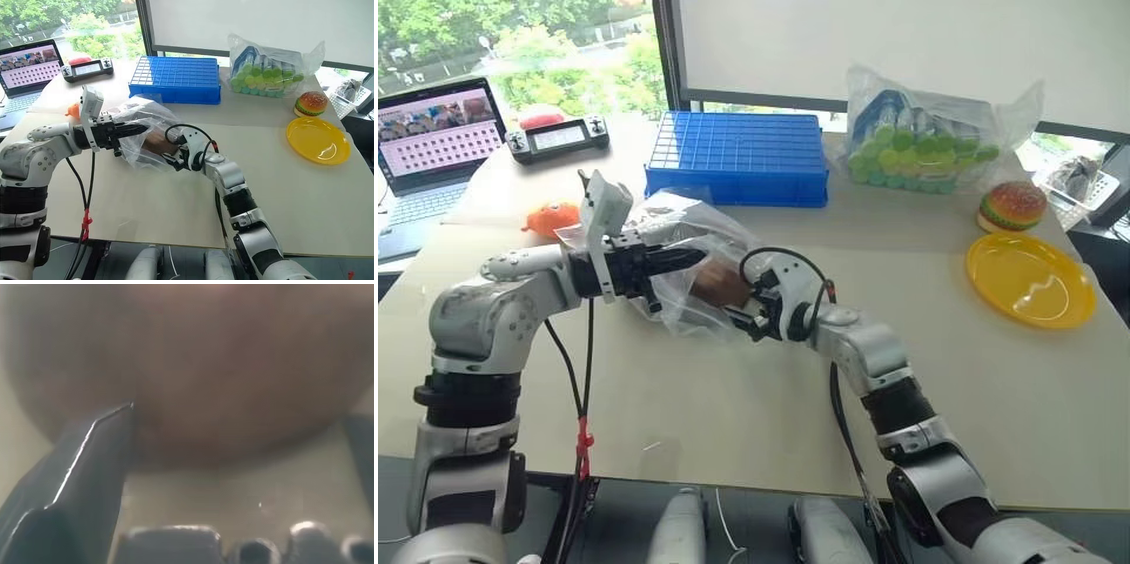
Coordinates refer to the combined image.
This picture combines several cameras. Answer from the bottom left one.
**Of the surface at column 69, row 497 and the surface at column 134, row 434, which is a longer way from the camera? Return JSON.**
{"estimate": "surface at column 134, row 434"}

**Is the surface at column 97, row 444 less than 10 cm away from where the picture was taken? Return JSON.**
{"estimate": true}

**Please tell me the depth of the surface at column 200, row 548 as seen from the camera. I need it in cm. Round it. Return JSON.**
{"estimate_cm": 6}

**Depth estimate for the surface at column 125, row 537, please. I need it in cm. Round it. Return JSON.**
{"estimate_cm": 7}

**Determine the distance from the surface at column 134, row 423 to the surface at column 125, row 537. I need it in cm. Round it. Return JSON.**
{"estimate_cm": 4}

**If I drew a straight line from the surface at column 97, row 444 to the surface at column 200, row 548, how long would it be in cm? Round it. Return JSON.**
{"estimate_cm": 3}

